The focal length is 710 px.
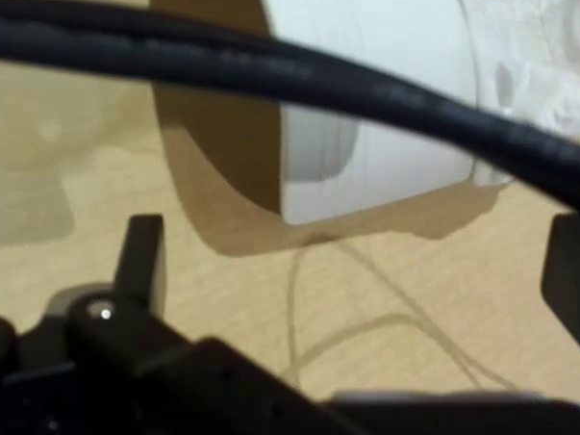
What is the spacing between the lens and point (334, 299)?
0.802 ft

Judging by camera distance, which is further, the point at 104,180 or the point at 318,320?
the point at 318,320

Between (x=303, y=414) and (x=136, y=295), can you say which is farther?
(x=136, y=295)

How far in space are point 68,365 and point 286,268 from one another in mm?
125

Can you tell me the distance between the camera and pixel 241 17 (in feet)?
0.77

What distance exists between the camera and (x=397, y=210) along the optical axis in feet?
0.92

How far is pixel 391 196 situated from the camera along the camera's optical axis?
0.764ft

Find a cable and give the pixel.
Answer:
(281, 70)

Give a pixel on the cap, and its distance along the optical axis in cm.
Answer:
(396, 0), 19.9 cm

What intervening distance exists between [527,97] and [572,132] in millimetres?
29

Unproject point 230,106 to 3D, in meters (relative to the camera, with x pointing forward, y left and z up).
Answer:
(0.224, 0.019, 0.036)

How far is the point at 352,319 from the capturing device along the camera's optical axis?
0.25m

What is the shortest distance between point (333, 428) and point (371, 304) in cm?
17.8

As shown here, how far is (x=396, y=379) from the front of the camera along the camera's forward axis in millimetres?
261

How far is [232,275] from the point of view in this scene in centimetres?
21.4

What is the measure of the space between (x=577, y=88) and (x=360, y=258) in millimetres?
107

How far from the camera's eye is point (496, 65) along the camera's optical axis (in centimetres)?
23.1

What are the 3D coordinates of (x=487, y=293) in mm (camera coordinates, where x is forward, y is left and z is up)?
(314, -84, -32)

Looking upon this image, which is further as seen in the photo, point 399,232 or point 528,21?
point 528,21
